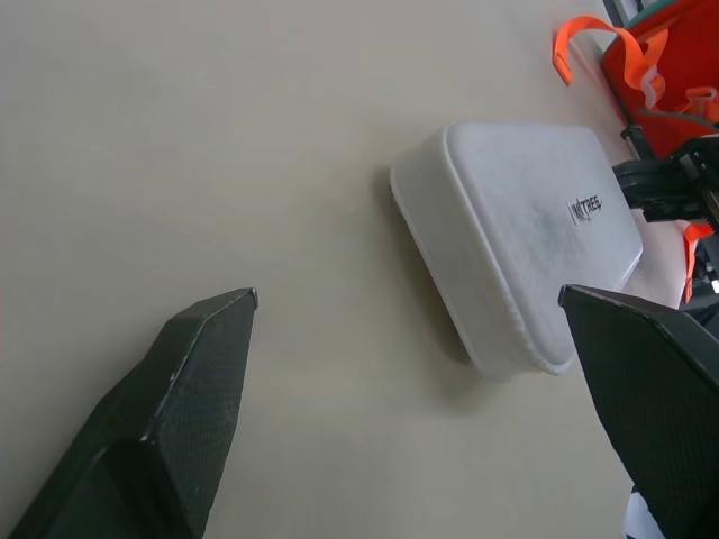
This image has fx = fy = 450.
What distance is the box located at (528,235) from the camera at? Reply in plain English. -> That's 13.4 cm.
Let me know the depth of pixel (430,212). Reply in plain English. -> I'd say 12.9 cm.
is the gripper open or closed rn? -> The gripper is open, with its two fingers spread apart.
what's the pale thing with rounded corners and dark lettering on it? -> It looks like a white box-shaped case.
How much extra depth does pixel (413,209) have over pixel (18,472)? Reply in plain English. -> 6.2 cm behind.
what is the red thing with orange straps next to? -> next to the white case
